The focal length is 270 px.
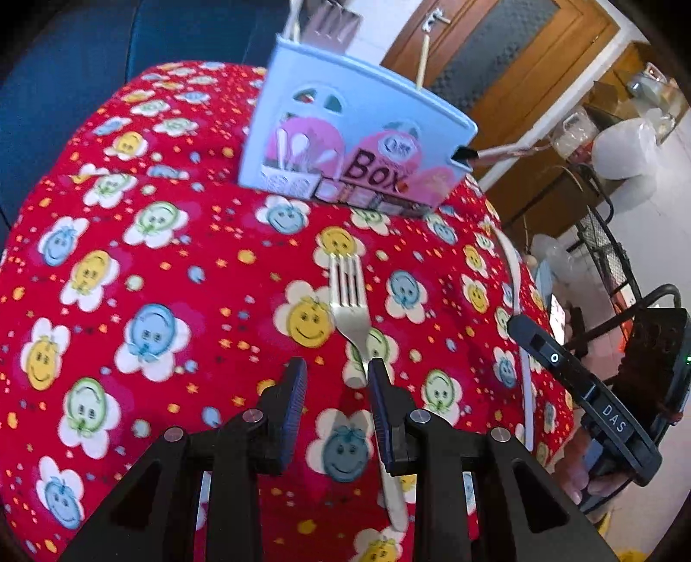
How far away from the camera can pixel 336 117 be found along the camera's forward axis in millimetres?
141

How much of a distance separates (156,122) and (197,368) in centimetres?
23.1

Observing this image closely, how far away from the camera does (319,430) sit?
0.12 m

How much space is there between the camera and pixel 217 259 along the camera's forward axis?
5.47 inches

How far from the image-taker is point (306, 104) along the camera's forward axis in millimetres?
131

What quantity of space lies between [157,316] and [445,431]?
0.14m

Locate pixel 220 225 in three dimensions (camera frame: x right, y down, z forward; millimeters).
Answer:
(-74, -44, 151)

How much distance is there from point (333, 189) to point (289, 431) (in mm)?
171

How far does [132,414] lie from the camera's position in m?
0.09

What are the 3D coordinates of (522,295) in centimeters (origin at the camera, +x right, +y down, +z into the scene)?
(22.7, -0.1, 27.6)

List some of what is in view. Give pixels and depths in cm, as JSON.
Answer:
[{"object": "light blue utensil box", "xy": [345, 143], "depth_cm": 15.8}, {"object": "metal fork", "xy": [351, 302], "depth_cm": 16.4}, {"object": "red smiley-face cloth", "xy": [151, 259], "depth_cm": 12.1}]

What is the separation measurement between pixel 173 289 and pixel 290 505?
0.403 ft

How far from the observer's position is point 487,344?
20.0 centimetres

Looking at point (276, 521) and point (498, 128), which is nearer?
point (276, 521)

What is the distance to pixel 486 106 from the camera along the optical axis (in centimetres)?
101.2

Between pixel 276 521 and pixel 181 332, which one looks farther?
pixel 181 332

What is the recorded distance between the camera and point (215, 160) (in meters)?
0.19

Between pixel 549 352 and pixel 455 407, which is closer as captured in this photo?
pixel 549 352
